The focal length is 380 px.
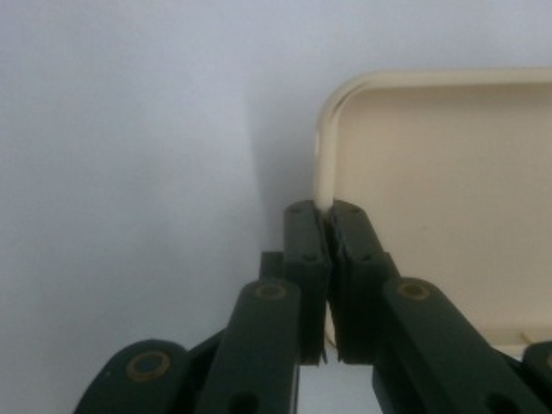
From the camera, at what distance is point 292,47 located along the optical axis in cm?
13.2

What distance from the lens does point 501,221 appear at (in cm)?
9.4

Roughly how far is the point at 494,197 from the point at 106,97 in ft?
0.390

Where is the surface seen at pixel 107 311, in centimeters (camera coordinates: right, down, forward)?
(-5.6, 3.5, 12.6)

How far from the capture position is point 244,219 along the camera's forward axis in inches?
5.26

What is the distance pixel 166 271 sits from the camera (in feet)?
0.424

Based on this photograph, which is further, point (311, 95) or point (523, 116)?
point (311, 95)

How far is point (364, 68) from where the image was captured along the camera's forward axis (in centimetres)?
13.7

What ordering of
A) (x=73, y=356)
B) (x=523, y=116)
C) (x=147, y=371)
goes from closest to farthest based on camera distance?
(x=147, y=371)
(x=523, y=116)
(x=73, y=356)

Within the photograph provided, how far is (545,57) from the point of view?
149 millimetres

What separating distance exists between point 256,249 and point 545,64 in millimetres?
140

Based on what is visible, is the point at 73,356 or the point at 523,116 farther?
the point at 73,356

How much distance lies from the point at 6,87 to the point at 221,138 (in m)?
0.067

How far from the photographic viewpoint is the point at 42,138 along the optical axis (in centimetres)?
12.0

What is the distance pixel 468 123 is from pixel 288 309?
0.062 m

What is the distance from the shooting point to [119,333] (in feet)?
0.417

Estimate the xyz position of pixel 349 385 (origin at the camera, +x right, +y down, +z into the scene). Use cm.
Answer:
(2.8, 6.8, 14.2)

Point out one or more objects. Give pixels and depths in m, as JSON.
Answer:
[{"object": "cream plastic phone case", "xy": [509, 214], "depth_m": 0.093}]
